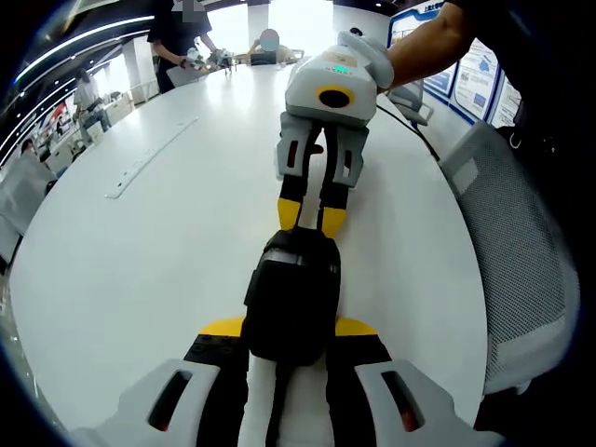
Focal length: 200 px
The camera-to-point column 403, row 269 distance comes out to 185mm.
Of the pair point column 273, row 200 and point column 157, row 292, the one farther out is point column 273, row 200.
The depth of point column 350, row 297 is 167mm.
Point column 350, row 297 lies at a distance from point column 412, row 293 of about 70mm.
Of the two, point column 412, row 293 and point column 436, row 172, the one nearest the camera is point column 412, row 293.
